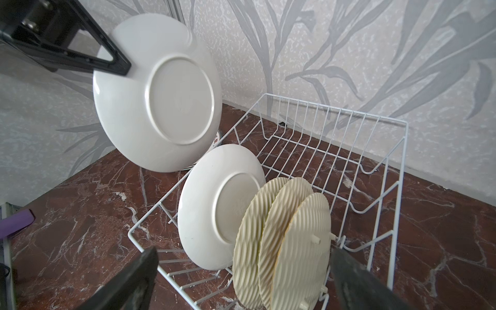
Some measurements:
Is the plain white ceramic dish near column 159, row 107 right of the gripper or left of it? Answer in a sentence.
Relative to my fingers, the plain white ceramic dish near column 159, row 107 is on my left.
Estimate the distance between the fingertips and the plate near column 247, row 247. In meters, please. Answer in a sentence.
From the fingertips, the distance to the plate near column 247, row 247 comes to 0.122 m.
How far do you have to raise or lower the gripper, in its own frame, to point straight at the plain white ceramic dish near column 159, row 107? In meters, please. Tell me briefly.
It's 0.046 m up.
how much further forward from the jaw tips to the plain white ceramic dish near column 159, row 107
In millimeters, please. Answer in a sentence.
Along where the gripper points, the separation between its tips and the plain white ceramic dish near column 159, row 107 is 138 mm.
